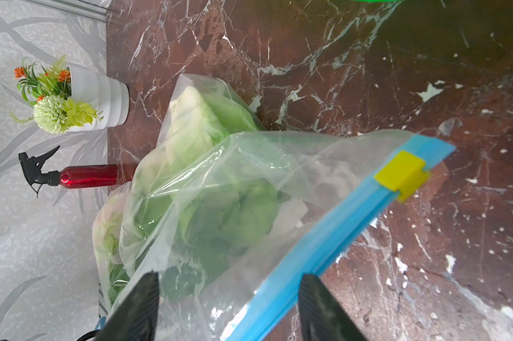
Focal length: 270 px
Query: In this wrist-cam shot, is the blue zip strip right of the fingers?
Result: yep
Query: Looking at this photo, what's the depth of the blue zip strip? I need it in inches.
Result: 4.1
